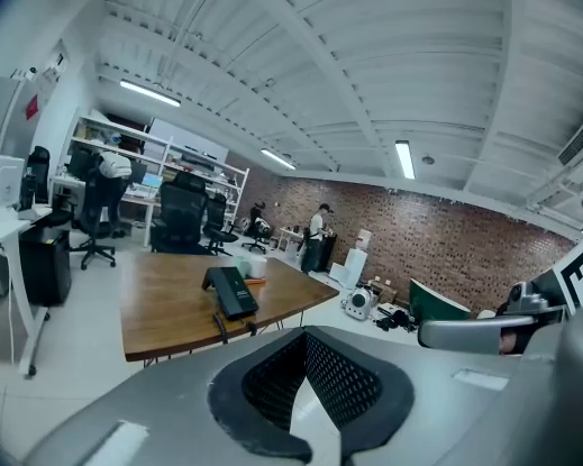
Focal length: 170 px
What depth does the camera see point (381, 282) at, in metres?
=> 2.965 m
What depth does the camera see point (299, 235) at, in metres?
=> 3.664 m
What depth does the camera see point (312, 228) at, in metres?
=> 2.870 m
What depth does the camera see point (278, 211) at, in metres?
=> 4.908 m
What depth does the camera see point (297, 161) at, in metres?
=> 4.492 m
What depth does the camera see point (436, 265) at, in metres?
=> 2.364 m
